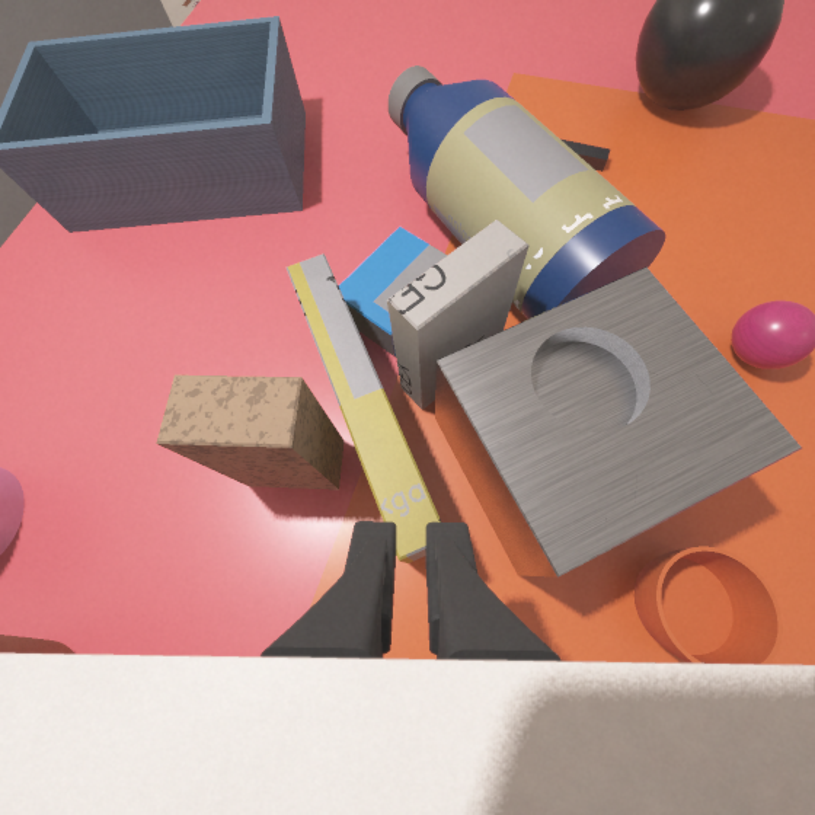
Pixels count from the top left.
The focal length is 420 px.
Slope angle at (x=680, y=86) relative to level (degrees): 76°
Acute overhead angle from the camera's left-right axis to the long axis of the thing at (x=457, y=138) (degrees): 58°
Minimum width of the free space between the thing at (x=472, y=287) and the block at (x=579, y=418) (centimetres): 0.7 cm
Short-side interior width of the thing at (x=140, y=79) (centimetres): 7.7 cm
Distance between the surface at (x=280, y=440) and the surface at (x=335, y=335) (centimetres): 4.8 cm
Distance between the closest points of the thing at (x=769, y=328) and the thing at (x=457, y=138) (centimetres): 4.7 cm
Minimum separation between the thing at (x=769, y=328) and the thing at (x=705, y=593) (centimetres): 8.8 cm
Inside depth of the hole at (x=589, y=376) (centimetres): 1.0 cm
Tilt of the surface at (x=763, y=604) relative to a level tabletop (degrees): 88°
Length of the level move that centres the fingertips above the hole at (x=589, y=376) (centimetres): 7.7 cm
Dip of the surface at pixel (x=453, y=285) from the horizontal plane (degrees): 0°
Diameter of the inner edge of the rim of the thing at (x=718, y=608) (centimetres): 3.7 cm
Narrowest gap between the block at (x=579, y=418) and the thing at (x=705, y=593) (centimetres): 1.6 cm
